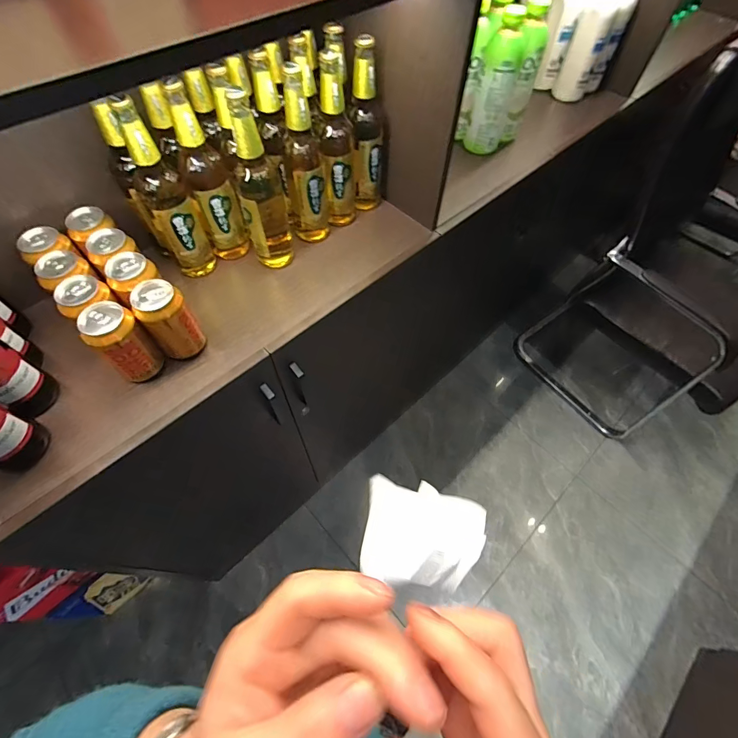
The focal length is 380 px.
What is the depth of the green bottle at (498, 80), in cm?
78.3
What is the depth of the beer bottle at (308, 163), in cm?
62.4
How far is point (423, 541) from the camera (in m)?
0.261
